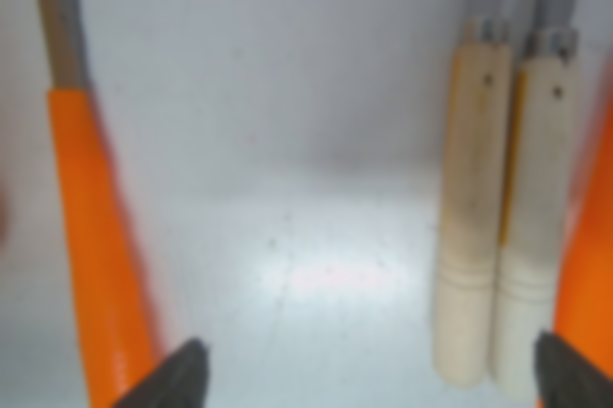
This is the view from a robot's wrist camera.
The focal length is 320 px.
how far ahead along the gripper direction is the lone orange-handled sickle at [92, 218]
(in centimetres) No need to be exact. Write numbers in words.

Five centimetres

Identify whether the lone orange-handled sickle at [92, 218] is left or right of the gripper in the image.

Left

